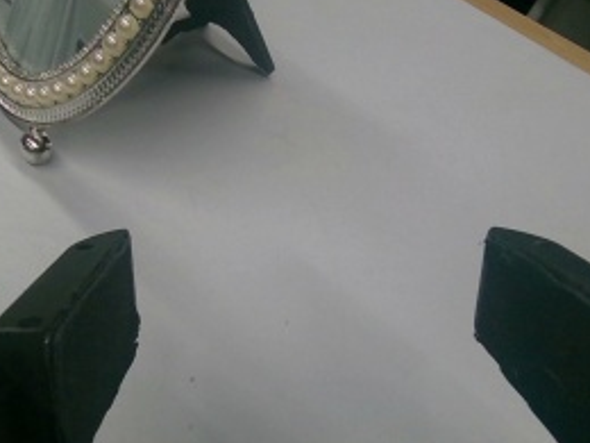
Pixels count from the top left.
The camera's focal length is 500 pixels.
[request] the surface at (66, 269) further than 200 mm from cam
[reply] nope
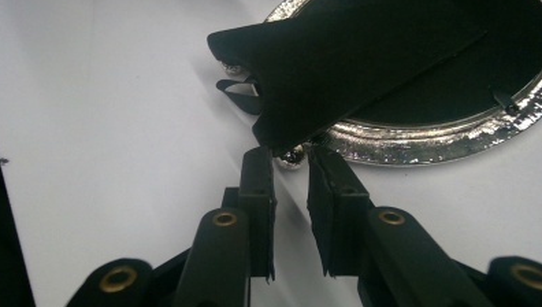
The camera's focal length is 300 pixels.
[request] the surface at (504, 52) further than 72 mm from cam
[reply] yep
